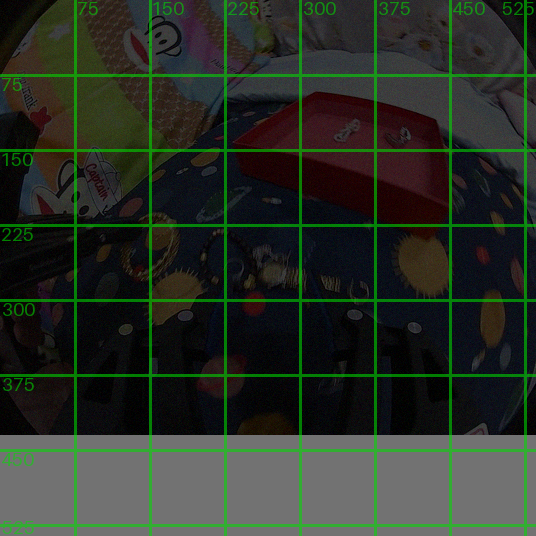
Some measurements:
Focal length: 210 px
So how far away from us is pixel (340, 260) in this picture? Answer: 17.2 cm
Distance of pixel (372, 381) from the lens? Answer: 4.3 cm
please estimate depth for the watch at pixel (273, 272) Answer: 17.0 cm
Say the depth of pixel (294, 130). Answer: 32.9 cm
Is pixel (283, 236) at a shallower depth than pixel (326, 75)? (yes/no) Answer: yes
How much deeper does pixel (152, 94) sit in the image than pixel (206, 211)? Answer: 13.8 cm
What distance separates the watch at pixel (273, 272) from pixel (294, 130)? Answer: 26.2 cm
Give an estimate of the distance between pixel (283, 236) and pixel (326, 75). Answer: 52.9 cm
